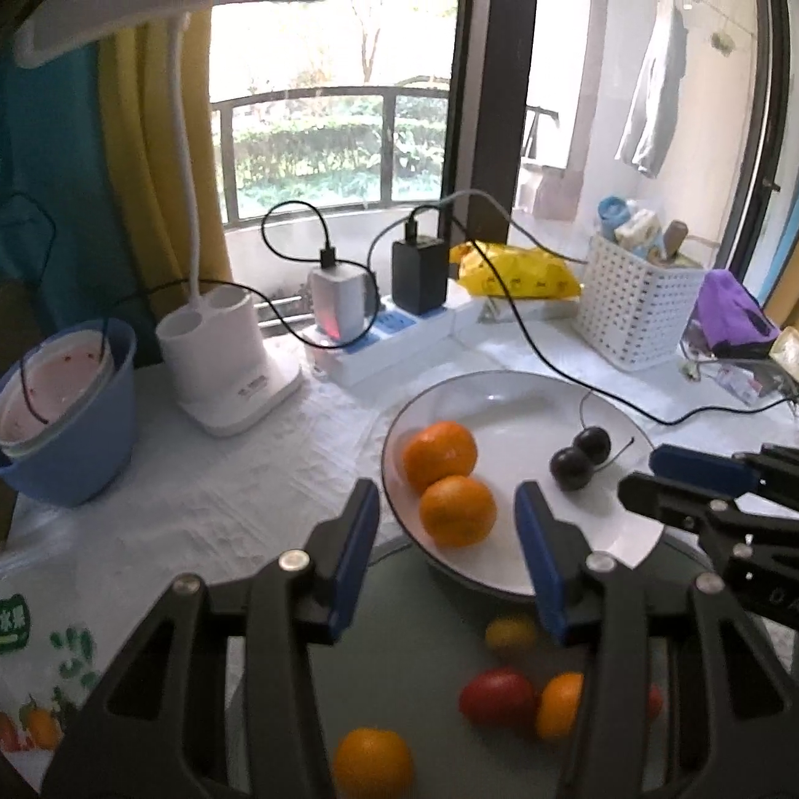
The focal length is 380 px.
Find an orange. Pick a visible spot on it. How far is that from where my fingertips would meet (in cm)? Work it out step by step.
Where the fingertips would meet: pixel (442, 497), depth ≈ 13.1 cm
Orange: pixel (458, 511), depth ≈ 17.2 cm
Forward = object depth − fingertip depth = 17.2 − 13.1 = 4.1 cm
Right of the fingertips ≈ 0.7 cm
Down from the fingertips ≈ 1.8 cm
Total distance = √(forward² + right² + down²) = √(4.1² + 0.7² + 1.8²) = 4.5 cm
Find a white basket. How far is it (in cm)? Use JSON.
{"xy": [635, 306], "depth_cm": 30.0}
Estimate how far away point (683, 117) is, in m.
0.966
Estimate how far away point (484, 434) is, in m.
0.261
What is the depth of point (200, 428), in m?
0.247
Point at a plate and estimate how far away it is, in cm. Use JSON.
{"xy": [523, 417], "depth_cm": 27.4}
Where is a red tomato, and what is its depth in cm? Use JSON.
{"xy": [499, 697], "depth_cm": 11.6}
